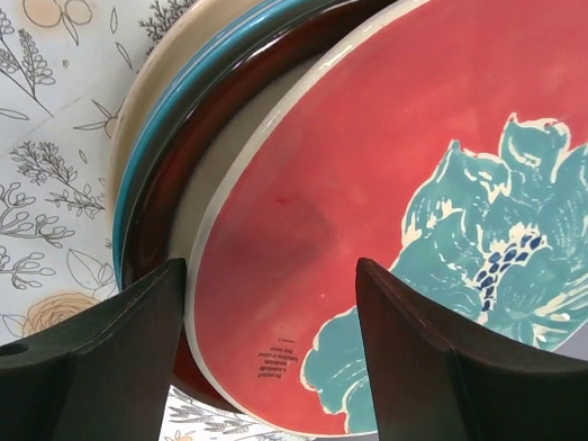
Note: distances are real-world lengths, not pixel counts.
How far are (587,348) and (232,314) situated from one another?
289mm

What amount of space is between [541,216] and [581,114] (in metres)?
0.047

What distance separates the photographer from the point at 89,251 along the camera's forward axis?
7.60 inches

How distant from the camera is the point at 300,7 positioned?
0.123 meters

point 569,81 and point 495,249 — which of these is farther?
point 495,249

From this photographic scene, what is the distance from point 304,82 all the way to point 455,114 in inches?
2.35

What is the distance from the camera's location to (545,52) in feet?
0.461

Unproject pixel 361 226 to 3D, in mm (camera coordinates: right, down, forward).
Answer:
(24, 2, 158)

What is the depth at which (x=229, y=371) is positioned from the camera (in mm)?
164

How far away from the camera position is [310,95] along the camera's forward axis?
0.380 feet

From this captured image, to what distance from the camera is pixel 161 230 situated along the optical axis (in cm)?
14.0

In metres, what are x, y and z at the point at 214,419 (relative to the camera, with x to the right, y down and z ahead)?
(-0.054, 0.133, 0.296)

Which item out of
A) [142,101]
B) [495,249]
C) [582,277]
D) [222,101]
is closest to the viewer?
[222,101]

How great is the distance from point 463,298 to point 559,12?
12.2cm

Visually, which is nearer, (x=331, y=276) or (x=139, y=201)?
(x=139, y=201)

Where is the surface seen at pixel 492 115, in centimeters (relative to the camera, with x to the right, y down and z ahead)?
(6.8, -3.6, 15.3)

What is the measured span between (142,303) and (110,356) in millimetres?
21

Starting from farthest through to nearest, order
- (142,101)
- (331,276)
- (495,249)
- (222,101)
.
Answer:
(495,249)
(331,276)
(142,101)
(222,101)

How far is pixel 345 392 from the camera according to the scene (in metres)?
0.205

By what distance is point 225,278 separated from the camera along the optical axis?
141mm

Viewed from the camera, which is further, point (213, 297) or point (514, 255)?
point (514, 255)

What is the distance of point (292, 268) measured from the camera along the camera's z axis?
0.154 m
